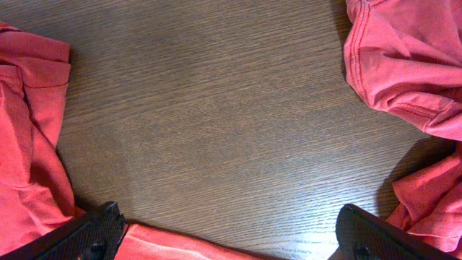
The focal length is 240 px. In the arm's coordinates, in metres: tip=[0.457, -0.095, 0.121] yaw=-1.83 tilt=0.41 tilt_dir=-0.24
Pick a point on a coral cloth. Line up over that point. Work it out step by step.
Coral cloth: pixel (403, 47)
Going straight down, the gripper lands at: (230, 163)
Gap right in the image: about 0.144 m
Gap up in the image: about 0.102 m
Image right, in the arm's axes = (cos(yaw), sin(yaw)) = (cos(-1.83), sin(-1.83)) = (-0.256, -0.967)
Image up, in the arm's axes = (-sin(yaw), cos(yaw)) = (0.967, -0.256)
Move = gap right * image right + gap up * image up = 0.144 * (-0.256, -0.967) + 0.102 * (0.967, -0.256) = (0.062, -0.165) m
New position = tip + move = (0.457, -0.095) + (0.062, -0.165) = (0.519, -0.260) m
Distance to move = sqrt(0.062^2 + (-0.165)^2) = 0.176 m
Lined up to begin with (within 0.02 m)? 0.176 >= 0.02, so no
